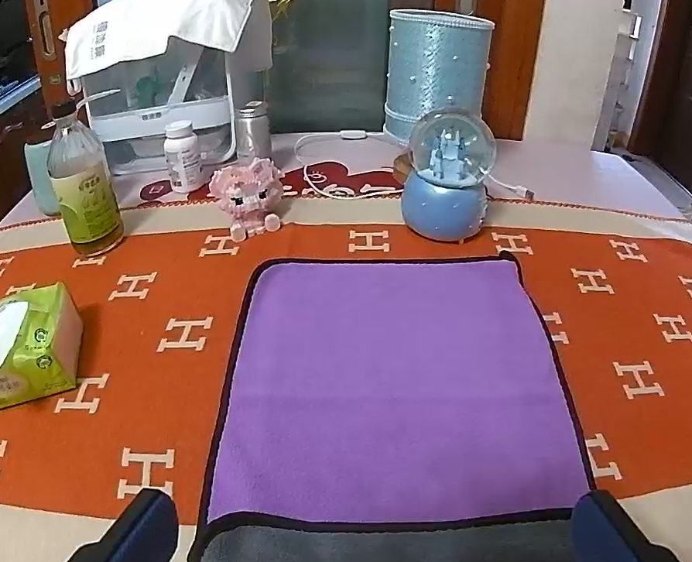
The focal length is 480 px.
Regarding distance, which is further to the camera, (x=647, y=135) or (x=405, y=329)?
(x=647, y=135)

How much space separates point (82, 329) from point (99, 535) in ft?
0.75

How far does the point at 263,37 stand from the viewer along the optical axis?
72.2 centimetres

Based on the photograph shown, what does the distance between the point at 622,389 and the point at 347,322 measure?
26.7cm

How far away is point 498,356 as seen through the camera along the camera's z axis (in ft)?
1.33

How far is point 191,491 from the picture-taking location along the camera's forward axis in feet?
1.01

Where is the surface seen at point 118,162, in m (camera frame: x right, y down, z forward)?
(-0.386, -0.215, 0.736)

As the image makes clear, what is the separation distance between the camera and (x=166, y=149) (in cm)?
62.7

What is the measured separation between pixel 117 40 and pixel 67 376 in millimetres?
493

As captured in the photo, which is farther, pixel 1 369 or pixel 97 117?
pixel 97 117

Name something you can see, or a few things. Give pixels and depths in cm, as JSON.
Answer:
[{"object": "green tissue pack", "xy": [9, 358], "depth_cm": 33.0}, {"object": "bottle", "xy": [83, 184], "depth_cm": 48.5}, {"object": "purple towel", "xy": [396, 393], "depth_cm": 37.5}, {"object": "white appliance", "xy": [172, 76], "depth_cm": 64.8}, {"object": "pink toy", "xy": [249, 200], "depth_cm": 53.9}, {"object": "blue snow globe", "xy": [447, 180], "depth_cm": 51.9}]

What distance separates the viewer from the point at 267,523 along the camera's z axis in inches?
10.85

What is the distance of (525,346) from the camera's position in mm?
413

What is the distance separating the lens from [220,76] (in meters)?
0.65

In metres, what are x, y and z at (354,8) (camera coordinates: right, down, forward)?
(0.010, -0.491, 0.753)

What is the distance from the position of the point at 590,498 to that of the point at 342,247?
46.4 cm

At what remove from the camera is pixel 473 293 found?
18.52 inches

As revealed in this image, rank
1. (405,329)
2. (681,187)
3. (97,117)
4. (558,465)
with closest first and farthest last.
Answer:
(558,465)
(405,329)
(97,117)
(681,187)
